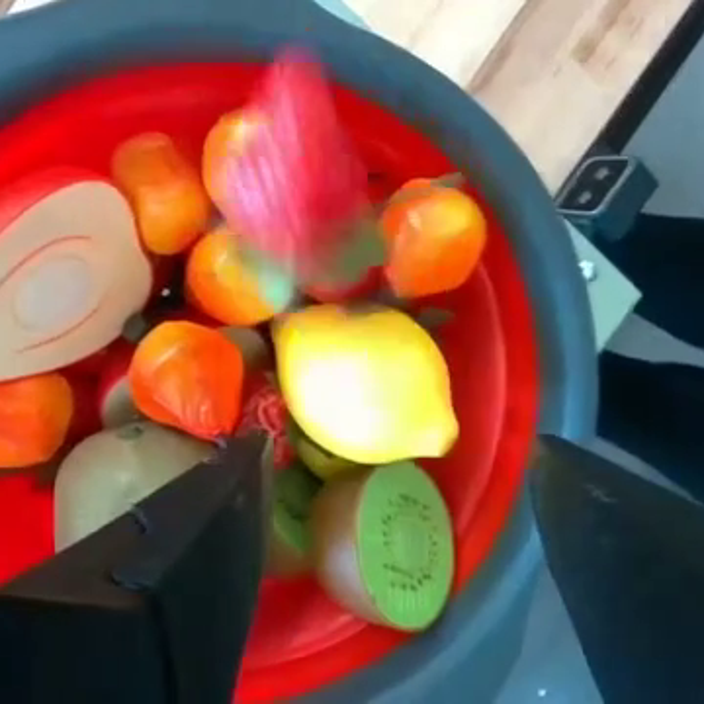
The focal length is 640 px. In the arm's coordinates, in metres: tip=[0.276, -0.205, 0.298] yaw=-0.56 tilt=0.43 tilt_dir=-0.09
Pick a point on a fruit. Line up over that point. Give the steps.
Fruit: pixel (356, 382)
Where the gripper would land: (279, 387)
Offset right in the picture ≈ 0.016 m
Offset up in the picture ≈ 0.003 m
Picture right, in the arm's axes = (cos(yaw), sin(yaw)) = (cos(-0.56), sin(-0.56)) = (0.847, -0.531)
Picture up, in the arm's axes = (-sin(yaw), cos(yaw)) = (0.531, 0.847)
Move = offset right × picture right + offset up × picture up = 0.016 × (0.847, -0.531) + 0.003 × (0.531, 0.847) = (0.015, -0.006) m
Target = tip + move = (0.276, -0.205) + (0.015, -0.006) = (0.291, -0.211) m
Distance to move = √(0.015² + (-0.006)²) = 0.016 m
Lined up already (within 0.02 m)? 0.016 < 0.02, so yes
